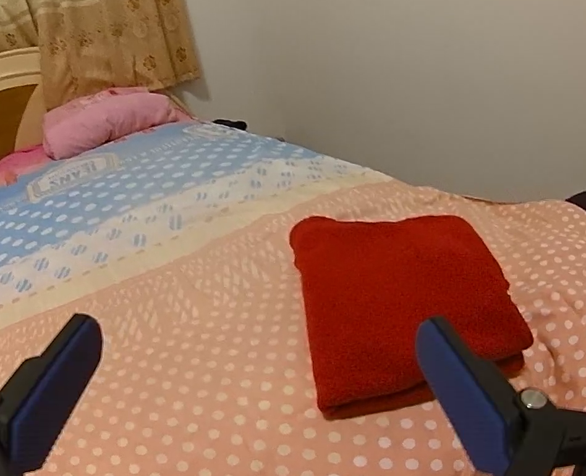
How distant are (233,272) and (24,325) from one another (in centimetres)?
30.0

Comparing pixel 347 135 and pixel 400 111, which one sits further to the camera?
pixel 347 135

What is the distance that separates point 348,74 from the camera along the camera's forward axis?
5.399 ft

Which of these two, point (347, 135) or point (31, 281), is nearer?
point (31, 281)

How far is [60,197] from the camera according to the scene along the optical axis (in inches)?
33.04

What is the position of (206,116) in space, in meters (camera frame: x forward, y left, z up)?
(2.005, 0.480, 0.679)

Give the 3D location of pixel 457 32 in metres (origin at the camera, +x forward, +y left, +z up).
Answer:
(1.131, -0.613, 0.722)

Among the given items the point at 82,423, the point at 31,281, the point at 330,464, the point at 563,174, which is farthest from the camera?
the point at 563,174

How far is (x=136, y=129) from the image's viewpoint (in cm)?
134.4

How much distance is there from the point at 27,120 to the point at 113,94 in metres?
0.460

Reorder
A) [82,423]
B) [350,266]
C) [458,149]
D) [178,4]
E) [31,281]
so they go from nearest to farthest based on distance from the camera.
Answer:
[82,423]
[350,266]
[31,281]
[458,149]
[178,4]

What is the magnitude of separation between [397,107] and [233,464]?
1.557 meters

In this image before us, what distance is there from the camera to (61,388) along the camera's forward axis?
74 mm

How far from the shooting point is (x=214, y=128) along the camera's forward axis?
50.01 inches

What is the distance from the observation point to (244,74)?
2.040 meters

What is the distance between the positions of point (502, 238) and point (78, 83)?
5.942 feet

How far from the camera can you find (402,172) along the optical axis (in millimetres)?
1666

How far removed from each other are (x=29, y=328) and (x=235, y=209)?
0.384 m

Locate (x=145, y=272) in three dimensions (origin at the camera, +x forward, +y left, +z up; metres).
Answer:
(0.499, 0.204, -0.050)

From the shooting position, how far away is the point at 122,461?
0.244 meters

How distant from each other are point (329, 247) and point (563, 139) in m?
1.097

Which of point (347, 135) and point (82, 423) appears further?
point (347, 135)

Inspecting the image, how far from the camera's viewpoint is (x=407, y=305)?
0.312 meters
